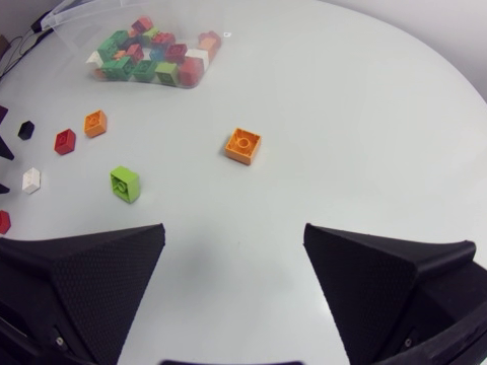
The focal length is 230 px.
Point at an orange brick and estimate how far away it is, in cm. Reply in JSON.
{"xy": [241, 145], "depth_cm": 27.3}
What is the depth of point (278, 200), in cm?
25.3
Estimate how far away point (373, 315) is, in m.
0.049
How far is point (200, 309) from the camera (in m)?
0.209
